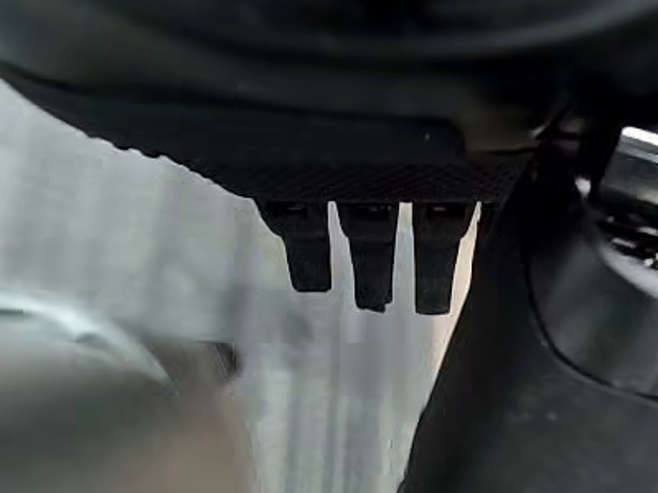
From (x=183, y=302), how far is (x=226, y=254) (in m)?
0.073

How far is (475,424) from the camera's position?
2.39 inches

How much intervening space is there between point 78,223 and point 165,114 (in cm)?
57.4

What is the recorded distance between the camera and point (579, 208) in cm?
5.0

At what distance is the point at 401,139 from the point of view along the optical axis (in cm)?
6.2

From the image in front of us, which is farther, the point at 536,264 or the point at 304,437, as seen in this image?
the point at 304,437

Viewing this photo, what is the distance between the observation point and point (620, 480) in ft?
0.176

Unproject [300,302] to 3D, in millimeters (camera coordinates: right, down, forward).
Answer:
(-33, 71, 637)

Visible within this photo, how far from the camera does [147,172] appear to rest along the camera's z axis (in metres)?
0.623

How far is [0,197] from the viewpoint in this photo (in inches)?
22.72

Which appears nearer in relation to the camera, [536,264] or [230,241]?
[536,264]

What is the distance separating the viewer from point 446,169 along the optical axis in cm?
7.6

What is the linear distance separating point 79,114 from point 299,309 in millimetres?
575

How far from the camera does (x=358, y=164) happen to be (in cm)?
7.6

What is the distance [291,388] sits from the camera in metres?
0.605

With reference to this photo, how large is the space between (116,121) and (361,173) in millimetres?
34

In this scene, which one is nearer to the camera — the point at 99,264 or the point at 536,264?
the point at 536,264

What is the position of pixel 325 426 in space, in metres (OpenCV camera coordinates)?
(-0.004, 0.221, 0.608)

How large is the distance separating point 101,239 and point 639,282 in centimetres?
60.7

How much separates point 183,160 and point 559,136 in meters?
0.051

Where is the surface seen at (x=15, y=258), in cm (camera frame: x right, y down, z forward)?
(-30.8, 1.4, 56.4)
